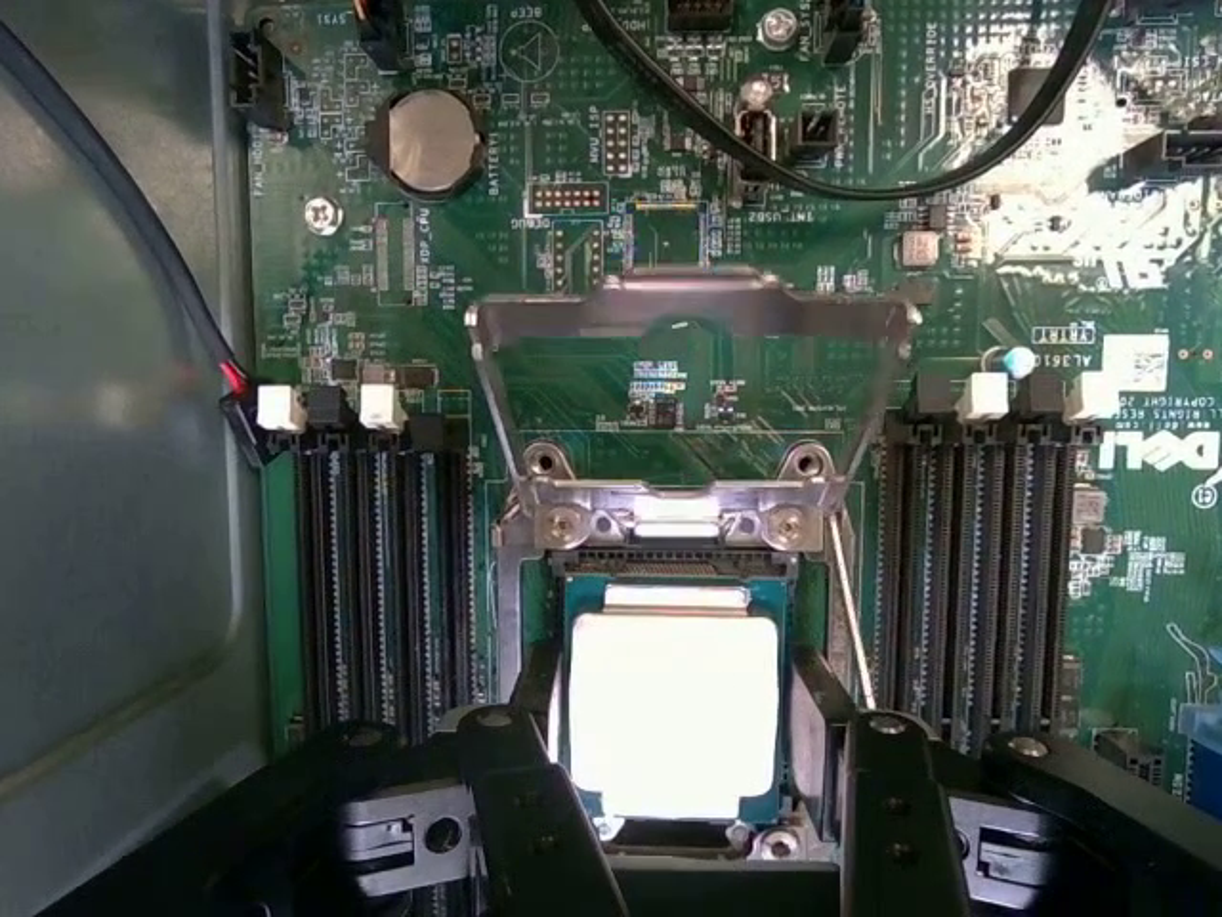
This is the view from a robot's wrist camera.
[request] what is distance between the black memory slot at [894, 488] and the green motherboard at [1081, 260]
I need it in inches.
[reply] roughly 2.4in
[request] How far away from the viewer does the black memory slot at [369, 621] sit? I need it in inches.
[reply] roughly 6.5in
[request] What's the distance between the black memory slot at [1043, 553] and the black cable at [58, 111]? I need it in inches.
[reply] roughly 7.5in
